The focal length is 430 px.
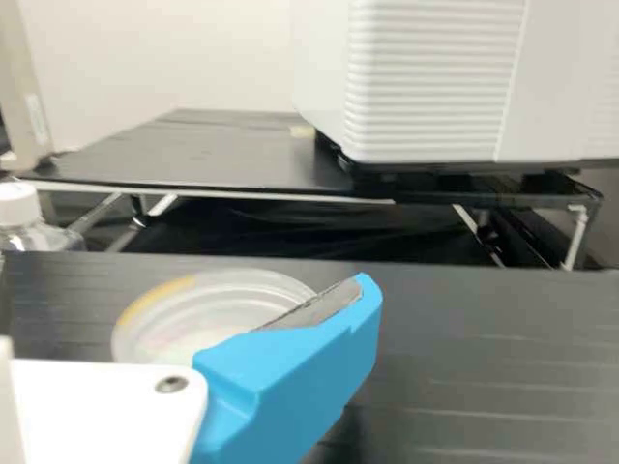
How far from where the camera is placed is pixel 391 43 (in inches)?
12.56

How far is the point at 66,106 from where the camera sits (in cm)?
117.8

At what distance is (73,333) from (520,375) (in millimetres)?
211

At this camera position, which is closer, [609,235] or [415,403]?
[415,403]

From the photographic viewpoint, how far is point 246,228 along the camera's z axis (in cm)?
75.9

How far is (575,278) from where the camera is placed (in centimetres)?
27.2

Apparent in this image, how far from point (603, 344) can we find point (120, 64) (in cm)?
121.0

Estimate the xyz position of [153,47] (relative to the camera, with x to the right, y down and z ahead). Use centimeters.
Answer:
(-39.5, -46.5, 111.2)

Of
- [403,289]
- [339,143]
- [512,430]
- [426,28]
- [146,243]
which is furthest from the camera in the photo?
[146,243]

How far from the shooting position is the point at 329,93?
0.425 meters

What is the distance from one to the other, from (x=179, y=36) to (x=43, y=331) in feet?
3.446

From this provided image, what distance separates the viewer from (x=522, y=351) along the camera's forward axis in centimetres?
20.7

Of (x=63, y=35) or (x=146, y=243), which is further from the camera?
(x=63, y=35)

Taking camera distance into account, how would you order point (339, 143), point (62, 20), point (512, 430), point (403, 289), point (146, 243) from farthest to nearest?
point (62, 20), point (146, 243), point (339, 143), point (403, 289), point (512, 430)

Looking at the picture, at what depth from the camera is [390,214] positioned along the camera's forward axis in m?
0.826

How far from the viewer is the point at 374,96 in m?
0.334

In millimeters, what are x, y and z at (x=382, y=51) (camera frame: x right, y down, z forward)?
(54, -132, 321)

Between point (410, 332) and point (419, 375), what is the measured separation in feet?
0.103

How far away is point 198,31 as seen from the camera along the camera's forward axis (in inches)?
43.00

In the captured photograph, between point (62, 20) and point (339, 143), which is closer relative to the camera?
point (339, 143)

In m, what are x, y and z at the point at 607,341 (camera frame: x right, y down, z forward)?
(0.147, 0.054, 0.215)

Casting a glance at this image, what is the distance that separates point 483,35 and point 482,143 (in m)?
0.084

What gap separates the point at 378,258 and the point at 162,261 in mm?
438
